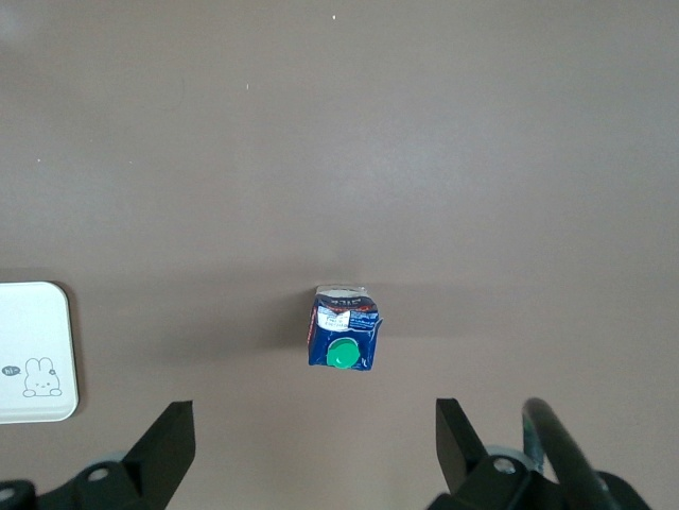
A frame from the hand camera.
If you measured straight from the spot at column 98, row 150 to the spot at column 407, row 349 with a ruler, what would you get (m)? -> They're about 0.550 meters apart.
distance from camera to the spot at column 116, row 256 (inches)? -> It's roughly 24.3 inches from the lens.
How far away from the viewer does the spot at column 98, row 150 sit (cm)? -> I'd estimate 59.8 centimeters.
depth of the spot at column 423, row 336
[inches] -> I'd estimate 25.0 inches.
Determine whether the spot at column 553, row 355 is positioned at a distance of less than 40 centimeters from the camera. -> no
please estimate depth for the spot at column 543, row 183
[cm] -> 60.5 centimeters, roughly.
